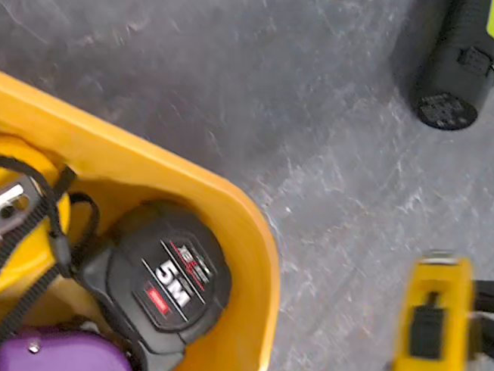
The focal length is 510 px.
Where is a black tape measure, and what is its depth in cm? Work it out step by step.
Location: (156, 272)
Endpoints: (105, 236), (204, 335)
Span in the image = √((204 − 105)² + (335 − 236)²) = 140 px
Physical span ≈ 6.7 cm
Depth = focal length × physical span / span in the image = 510 × 6.7 / 140 = 24.4 cm
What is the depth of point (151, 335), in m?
0.240
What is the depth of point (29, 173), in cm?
21.5
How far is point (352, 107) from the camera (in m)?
0.370
